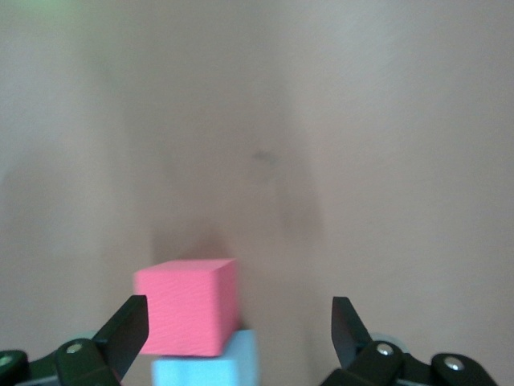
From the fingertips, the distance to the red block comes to 6 centimetres.
